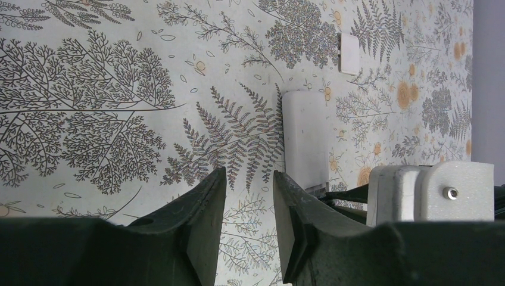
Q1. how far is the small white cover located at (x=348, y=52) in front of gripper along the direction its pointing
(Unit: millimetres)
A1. 214

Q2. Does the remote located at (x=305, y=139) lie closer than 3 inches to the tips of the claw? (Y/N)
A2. N.

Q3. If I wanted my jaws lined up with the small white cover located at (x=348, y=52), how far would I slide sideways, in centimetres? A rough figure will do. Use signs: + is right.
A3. +12

